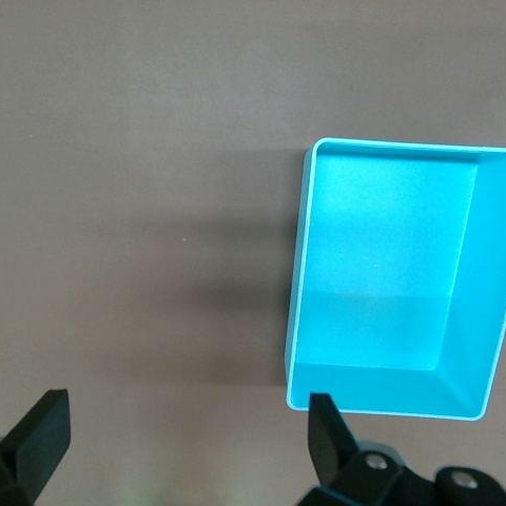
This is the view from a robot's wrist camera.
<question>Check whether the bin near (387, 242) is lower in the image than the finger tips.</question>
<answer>No.</answer>
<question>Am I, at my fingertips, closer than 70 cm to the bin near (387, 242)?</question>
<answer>Yes.</answer>
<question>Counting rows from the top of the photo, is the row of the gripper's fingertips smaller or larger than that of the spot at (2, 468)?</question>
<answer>Smaller.</answer>
